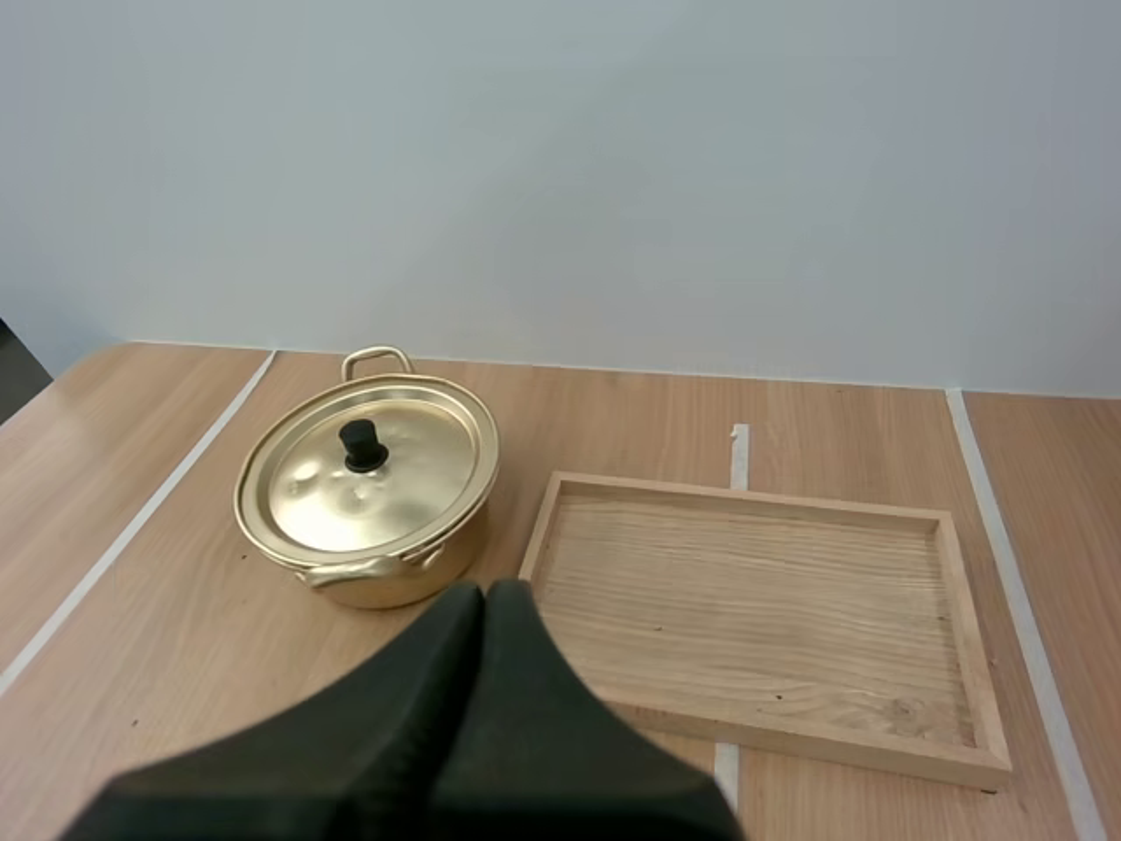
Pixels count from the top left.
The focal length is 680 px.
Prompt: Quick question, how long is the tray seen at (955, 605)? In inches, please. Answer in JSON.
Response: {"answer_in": 10.3}

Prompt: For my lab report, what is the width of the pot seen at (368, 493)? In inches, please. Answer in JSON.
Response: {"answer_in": 6.6}

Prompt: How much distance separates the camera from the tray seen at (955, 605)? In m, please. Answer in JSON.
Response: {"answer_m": 0.385}

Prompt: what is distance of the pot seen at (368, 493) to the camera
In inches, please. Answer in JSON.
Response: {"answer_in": 16.4}

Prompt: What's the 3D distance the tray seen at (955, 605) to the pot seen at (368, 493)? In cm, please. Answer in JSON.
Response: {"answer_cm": 34.9}

